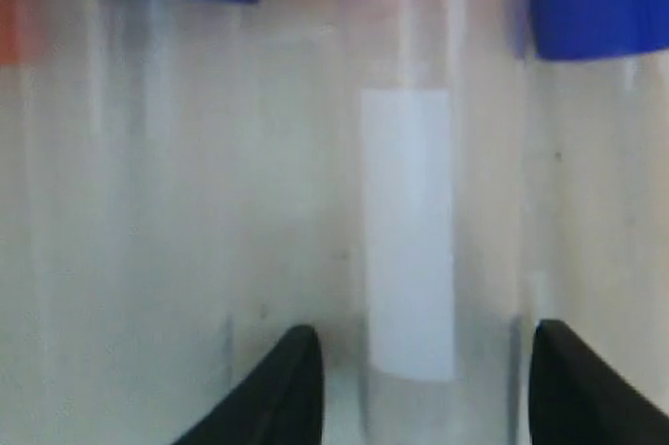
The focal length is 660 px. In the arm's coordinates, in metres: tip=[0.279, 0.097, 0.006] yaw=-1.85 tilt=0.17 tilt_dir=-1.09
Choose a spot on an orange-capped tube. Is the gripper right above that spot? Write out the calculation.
Orange-capped tube: pixel (431, 240)
Spot straight below the gripper: (422, 371)
Offset right in the picture ~ 0.000 m
Offset up in the picture ~ 0.027 m
Picture right, in the arm's axes = (cos(yaw), sin(yaw)) = (cos(-1.85), sin(-1.85)) = (-0.276, -0.961)
Picture up, in the arm's axes = (-sin(yaw), cos(yaw)) = (0.961, -0.276)
Move = offset right * picture right + offset up * picture up = 0.000 * (-0.276, -0.961) + 0.027 * (0.961, -0.276) = (0.026, -0.007) m
Target = tip + move = (0.279, 0.097) + (0.026, -0.007) = (0.305, 0.090) m
Distance to move = sqrt(0.026**2 + (-0.007)**2) = 0.027 m
Lined up (within 0.02 m)? 0.027 >= 0.02, so no
